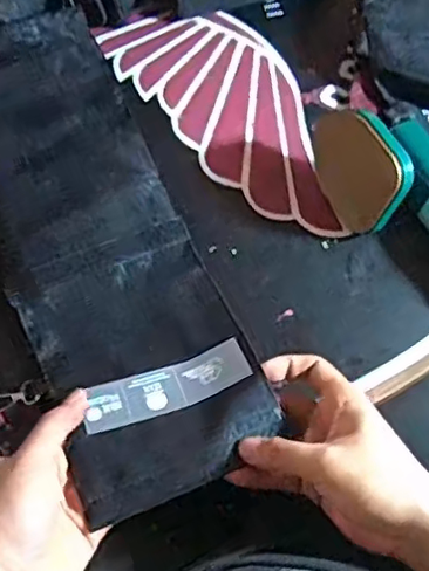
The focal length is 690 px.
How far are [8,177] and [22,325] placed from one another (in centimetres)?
13.3

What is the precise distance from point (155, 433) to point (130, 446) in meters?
0.02

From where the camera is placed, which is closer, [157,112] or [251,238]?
[251,238]

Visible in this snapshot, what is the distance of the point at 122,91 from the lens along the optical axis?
0.63 metres

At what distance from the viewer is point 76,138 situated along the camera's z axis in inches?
23.10

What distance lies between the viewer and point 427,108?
62.3 cm

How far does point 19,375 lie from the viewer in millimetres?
498

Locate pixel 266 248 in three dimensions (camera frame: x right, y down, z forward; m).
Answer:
(0.042, -0.029, 0.557)

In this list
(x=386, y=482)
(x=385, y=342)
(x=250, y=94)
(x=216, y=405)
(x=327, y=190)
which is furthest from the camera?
(x=250, y=94)

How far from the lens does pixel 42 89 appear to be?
0.60 meters

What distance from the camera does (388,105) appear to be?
24.20 inches

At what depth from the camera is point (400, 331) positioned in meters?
0.52

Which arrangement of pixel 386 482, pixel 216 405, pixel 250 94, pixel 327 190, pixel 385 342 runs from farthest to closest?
pixel 250 94 > pixel 327 190 > pixel 385 342 > pixel 216 405 > pixel 386 482

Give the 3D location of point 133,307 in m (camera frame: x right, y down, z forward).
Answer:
(-0.060, 0.016, 0.516)

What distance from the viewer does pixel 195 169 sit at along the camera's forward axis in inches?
23.30

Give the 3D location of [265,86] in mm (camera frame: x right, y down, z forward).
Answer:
(47, -182, 644)

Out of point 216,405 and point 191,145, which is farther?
point 191,145

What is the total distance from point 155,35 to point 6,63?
0.14m

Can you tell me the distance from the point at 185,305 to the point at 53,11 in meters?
0.31

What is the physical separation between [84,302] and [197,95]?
232 mm

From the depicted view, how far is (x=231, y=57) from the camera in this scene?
0.66 meters

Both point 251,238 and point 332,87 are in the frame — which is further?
point 332,87

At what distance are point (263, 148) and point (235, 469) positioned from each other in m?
0.29
